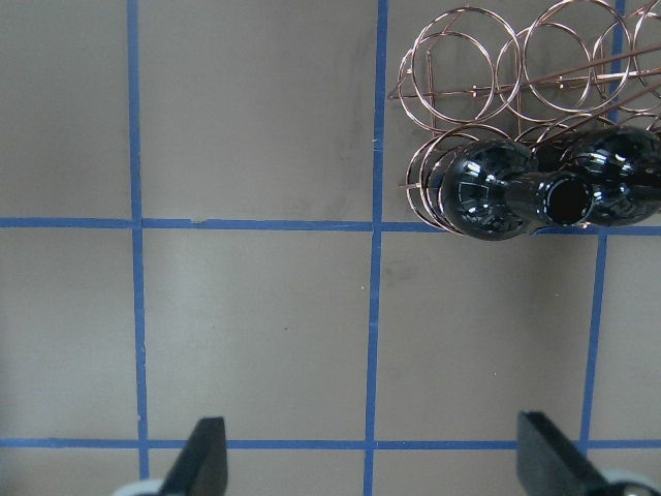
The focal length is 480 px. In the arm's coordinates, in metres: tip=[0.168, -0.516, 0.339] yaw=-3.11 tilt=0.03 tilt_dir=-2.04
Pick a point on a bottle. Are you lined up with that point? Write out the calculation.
Bottle: at (494, 193)
Going straight down, the gripper lands at: (341, 282)
Offset right in the image ≈ 0.094 m
Offset up in the image ≈ 0.082 m
Image right, in the arm's axes = (cos(yaw), sin(yaw)) = (cos(-3.11), sin(-3.11)) = (-1.000, -0.032)
Image up, in the arm's axes = (-sin(yaw), cos(yaw)) = (0.032, -1.000)
Move = offset right * image right + offset up * image up = 0.094 * (-1.000, -0.032) + 0.082 * (0.032, -1.000) = (-0.091, -0.085) m
New position = tip + move = (0.168, -0.516) + (-0.091, -0.085) = (0.077, -0.601) m
Distance to move = sqrt((-0.091)^2 + (-0.085)^2) = 0.125 m
Lined up (within 0.02 m)? 0.125 >= 0.02, so no
